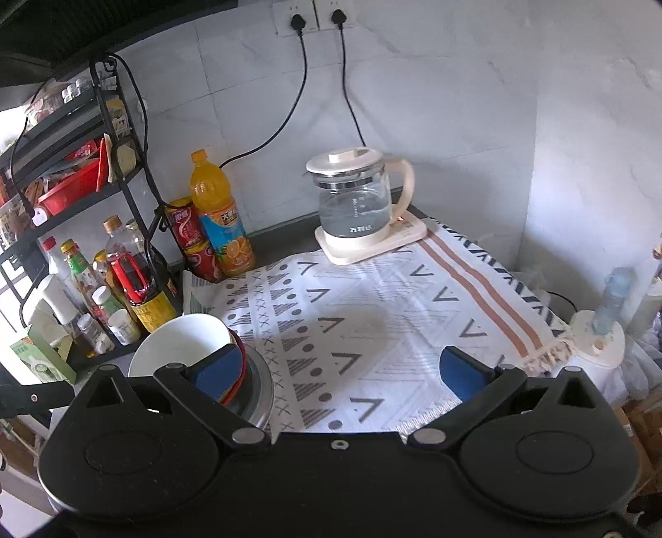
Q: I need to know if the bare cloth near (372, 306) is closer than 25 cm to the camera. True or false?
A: false
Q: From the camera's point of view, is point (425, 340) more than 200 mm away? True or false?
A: true
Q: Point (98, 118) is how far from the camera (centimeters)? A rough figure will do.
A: It's about 42 cm away.
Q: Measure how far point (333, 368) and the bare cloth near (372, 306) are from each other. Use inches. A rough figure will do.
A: Around 5 in, point to point.
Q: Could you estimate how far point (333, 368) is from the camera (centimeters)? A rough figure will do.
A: I'd say 44 cm.
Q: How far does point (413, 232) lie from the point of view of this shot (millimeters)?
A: Its depth is about 658 mm.
